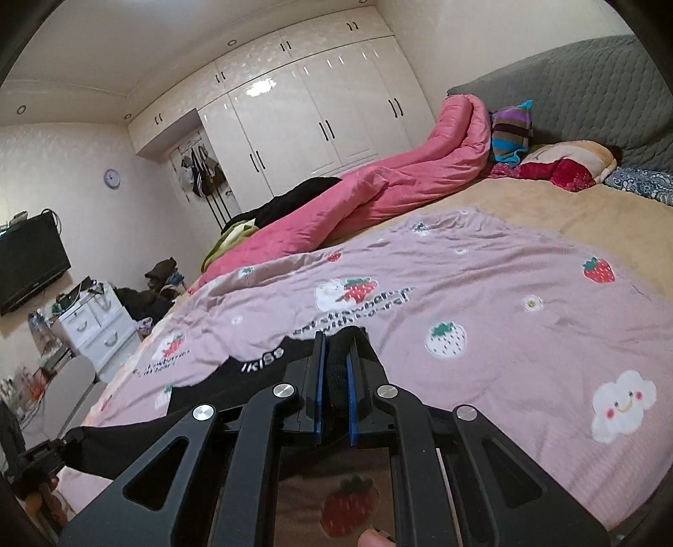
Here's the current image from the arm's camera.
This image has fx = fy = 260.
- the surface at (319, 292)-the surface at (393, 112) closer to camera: the surface at (319, 292)
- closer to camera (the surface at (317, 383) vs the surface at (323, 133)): the surface at (317, 383)
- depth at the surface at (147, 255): 220 centimeters
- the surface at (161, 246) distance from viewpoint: 248 centimeters
